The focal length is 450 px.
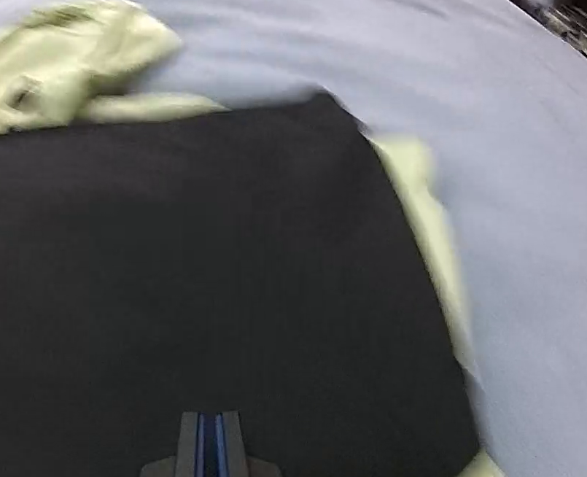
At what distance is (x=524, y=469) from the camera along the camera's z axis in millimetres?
145

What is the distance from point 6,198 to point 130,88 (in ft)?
0.463

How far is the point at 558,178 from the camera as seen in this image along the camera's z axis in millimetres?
263

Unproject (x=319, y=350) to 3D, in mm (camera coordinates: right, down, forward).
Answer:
(10, 41, 160)

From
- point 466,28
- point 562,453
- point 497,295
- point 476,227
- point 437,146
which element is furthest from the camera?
point 466,28

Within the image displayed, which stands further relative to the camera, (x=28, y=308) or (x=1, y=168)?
(x=1, y=168)

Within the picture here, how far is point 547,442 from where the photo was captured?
0.152 meters

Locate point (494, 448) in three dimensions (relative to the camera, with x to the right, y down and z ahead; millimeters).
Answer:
(85, 79, 153)

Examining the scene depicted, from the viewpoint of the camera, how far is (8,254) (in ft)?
0.599

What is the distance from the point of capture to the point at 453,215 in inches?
9.31

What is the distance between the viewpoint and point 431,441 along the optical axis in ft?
0.448

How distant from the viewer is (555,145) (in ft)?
0.941

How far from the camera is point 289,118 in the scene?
260mm

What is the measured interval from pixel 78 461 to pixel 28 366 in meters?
0.047

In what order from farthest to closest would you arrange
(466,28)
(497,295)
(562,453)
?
(466,28) > (497,295) > (562,453)

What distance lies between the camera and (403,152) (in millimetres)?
246

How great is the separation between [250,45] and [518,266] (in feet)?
0.893

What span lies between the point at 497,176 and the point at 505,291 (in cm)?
8.8

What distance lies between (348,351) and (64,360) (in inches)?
4.36

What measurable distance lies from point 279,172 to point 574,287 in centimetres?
17.0

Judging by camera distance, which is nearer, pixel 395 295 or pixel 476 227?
pixel 395 295

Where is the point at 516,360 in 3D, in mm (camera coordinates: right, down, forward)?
(103, 50, 179)

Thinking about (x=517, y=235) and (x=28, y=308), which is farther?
(x=517, y=235)
